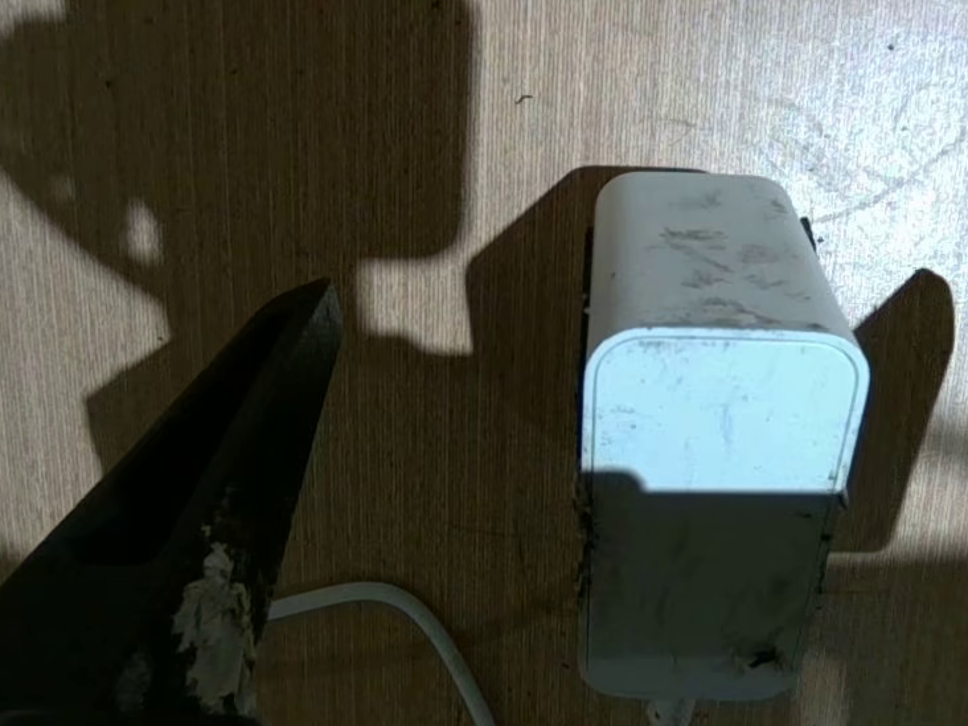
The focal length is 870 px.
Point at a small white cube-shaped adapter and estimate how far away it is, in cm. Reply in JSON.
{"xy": [726, 373], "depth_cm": 8.2}
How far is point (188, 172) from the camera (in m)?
0.131
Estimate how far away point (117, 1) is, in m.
0.124
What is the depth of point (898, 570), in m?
0.151
